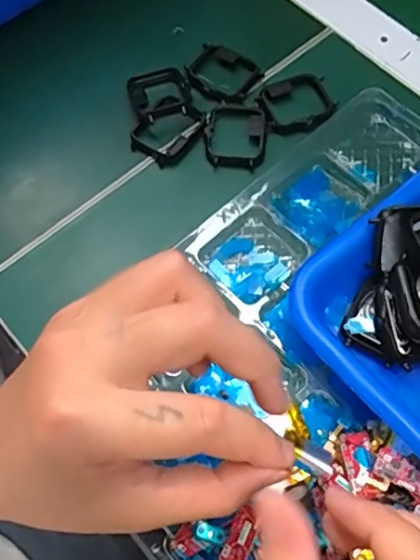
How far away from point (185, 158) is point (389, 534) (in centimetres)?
25.0

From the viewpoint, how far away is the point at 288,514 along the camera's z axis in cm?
15.4

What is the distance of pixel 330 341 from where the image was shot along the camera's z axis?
0.256 meters

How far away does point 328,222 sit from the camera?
0.320 m

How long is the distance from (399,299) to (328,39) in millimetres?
211

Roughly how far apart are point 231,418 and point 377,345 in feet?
0.423

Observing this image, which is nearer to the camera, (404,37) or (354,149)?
(354,149)

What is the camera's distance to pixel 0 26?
1.281ft

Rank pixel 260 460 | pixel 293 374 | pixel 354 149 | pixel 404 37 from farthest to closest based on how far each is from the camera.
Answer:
pixel 404 37 > pixel 354 149 > pixel 293 374 > pixel 260 460

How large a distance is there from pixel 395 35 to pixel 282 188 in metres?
0.151

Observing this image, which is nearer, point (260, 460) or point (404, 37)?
point (260, 460)

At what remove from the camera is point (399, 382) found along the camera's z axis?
0.875 feet

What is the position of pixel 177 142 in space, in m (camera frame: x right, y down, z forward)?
(-0.021, -0.087, 0.348)

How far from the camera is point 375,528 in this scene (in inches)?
6.26

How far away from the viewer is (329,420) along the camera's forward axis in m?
0.270

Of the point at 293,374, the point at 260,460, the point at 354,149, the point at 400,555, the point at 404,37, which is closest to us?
the point at 400,555

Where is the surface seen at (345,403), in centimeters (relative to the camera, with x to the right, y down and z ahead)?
(6.7, 6.1, 26.9)

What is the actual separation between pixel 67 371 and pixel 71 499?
0.147 feet

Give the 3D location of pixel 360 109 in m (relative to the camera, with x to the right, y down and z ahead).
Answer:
(0.095, -0.107, 0.346)

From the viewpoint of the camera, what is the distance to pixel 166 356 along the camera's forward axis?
0.533 feet

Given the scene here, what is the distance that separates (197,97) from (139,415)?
25.9 cm

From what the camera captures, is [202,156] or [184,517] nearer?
[184,517]

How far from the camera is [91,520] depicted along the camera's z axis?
0.592 ft
